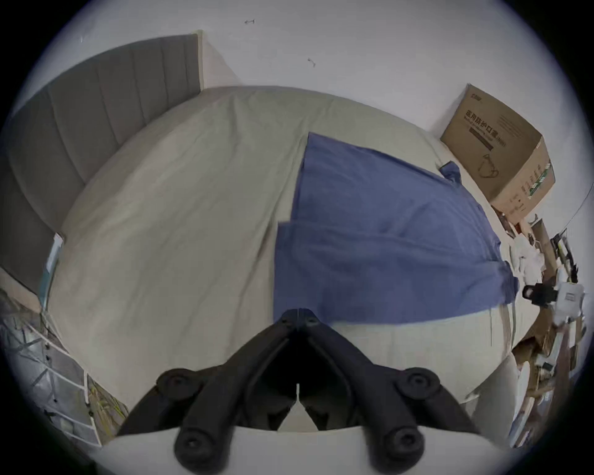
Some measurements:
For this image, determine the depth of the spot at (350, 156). 33.7 cm
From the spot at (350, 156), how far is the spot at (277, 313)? 33.2 cm
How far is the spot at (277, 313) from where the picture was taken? 16.7 cm
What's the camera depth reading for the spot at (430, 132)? 78.3 cm
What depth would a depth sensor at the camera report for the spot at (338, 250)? 21.4 cm
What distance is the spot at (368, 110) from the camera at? 64.2 cm
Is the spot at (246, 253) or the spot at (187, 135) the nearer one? The spot at (246, 253)
